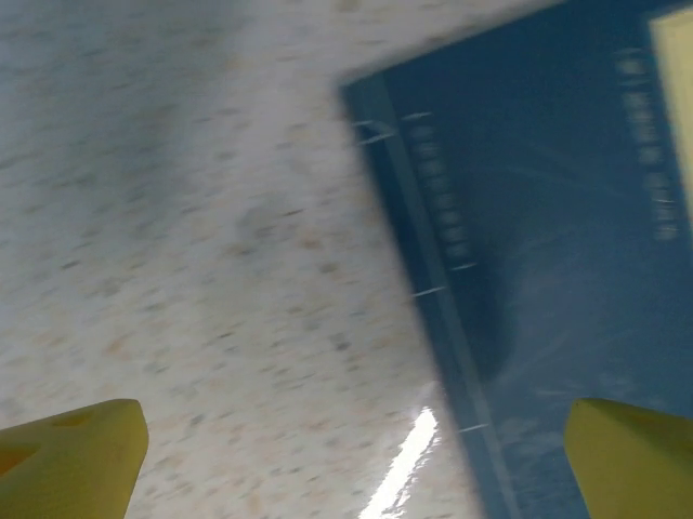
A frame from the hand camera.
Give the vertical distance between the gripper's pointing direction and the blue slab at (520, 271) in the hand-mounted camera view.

Up: 1.3 cm.

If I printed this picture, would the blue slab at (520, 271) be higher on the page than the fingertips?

Yes.

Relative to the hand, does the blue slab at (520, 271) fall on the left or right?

Right.

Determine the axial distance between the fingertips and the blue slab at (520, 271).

4.7 cm.

